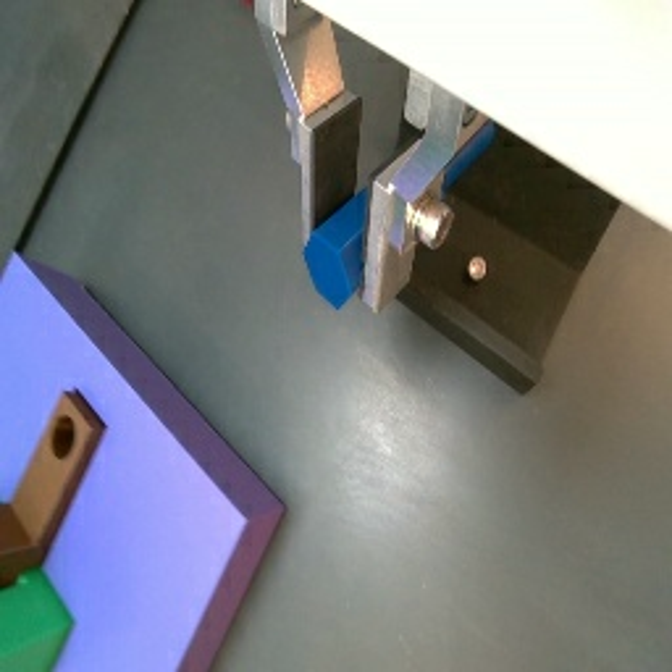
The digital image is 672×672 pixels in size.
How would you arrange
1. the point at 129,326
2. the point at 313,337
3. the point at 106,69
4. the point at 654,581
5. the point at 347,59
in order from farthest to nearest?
the point at 106,69, the point at 129,326, the point at 347,59, the point at 313,337, the point at 654,581

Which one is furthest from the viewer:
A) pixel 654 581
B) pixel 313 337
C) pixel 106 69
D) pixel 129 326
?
pixel 106 69

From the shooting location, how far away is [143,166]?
335mm

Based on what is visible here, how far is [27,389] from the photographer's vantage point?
266mm

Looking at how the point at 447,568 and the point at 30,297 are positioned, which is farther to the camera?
the point at 30,297

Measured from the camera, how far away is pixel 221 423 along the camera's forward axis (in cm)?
28.0

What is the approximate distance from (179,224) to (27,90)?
0.165 m

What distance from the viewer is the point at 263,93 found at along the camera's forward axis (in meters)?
0.308

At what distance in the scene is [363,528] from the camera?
242 millimetres

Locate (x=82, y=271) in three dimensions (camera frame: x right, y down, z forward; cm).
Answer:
(-20.4, -4.2, 34.0)

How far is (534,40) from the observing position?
63 mm

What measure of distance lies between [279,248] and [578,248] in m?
0.180

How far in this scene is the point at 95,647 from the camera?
0.735 ft

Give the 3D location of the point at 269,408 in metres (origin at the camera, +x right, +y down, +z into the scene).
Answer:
(-0.039, 0.034, 0.271)

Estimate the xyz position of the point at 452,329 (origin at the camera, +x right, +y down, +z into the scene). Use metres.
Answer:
(0.064, -0.004, 0.210)

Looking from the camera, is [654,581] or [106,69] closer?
[654,581]

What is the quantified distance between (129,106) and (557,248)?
0.340 meters

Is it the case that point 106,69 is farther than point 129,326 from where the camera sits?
Yes

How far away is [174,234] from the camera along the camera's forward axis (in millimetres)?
315

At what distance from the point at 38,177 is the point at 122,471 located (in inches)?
9.56

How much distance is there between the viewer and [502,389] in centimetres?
22.9

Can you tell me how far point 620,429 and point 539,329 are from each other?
54 millimetres

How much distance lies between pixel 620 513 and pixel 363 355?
5.79 inches
